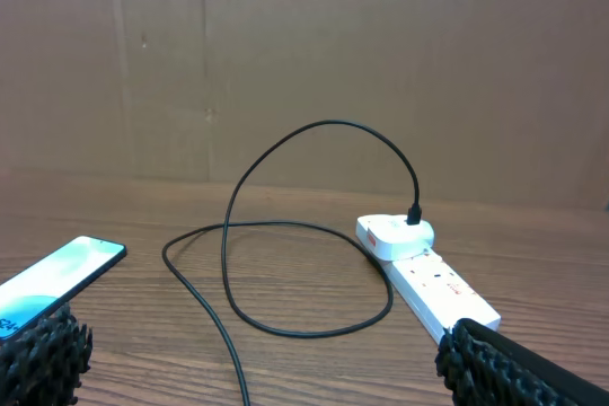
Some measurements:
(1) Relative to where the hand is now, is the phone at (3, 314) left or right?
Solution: Left
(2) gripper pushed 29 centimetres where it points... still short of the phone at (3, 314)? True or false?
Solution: False
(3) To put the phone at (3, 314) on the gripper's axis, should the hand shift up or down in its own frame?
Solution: Down
